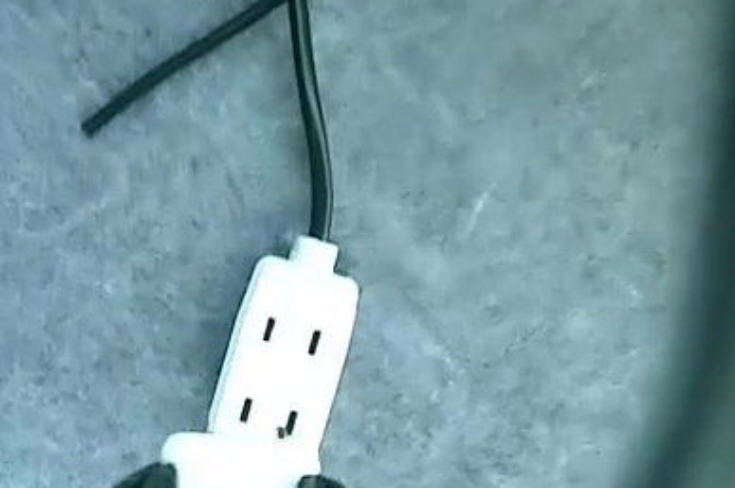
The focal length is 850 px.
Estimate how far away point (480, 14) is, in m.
0.227
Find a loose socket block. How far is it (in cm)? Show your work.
Position in the image: (288, 350)
Edges: (234, 327), (345, 357)
Apparent size = √((345 − 234)² + (357 − 327)²) = 115 px
Actual size ≈ 2.9 cm
Distance = focal length × actual size ÷ apparent size = 850 × 2.9 ÷ 115 = 21.4 cm
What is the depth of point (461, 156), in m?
0.231
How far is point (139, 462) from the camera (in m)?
0.233
